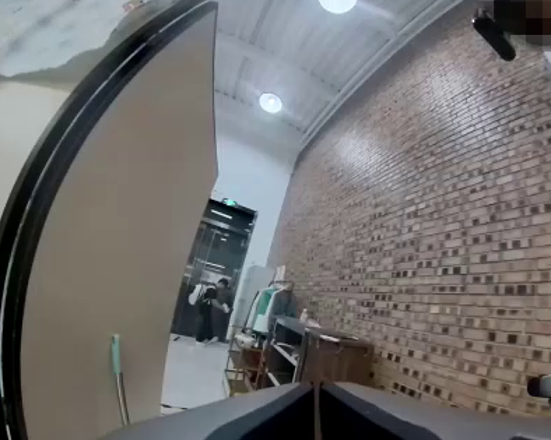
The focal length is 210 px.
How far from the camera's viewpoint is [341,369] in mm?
1010

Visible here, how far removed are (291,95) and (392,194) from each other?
420.3 centimetres

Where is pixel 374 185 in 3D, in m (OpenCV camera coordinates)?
(0.998, -0.399, 2.081)

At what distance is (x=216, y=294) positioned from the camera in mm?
4548

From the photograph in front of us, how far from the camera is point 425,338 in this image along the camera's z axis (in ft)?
2.996

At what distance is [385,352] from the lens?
1131 mm

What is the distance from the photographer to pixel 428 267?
1118mm

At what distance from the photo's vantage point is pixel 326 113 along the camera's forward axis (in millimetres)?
4700

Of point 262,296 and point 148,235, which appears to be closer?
point 148,235

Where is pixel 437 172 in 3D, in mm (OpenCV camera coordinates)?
(1183, -427, 1348)

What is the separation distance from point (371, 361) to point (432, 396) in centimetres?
48.2

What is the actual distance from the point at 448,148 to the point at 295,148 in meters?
4.849

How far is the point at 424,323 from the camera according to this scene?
97.0 centimetres

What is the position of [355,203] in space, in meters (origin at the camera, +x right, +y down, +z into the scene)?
(0.885, -0.214, 2.293)

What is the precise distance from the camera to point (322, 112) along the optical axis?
15.995ft

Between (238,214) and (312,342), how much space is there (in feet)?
13.710

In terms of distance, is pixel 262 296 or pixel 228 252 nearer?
pixel 262 296

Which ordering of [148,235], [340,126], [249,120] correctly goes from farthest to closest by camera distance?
[249,120]
[340,126]
[148,235]

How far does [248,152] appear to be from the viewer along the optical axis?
18.038ft

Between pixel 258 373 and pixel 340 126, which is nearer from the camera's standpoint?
pixel 258 373

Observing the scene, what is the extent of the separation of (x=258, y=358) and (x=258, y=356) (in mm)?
20

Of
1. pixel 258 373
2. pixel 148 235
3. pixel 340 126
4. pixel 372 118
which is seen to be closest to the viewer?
pixel 148 235

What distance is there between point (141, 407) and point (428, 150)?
2.437 m
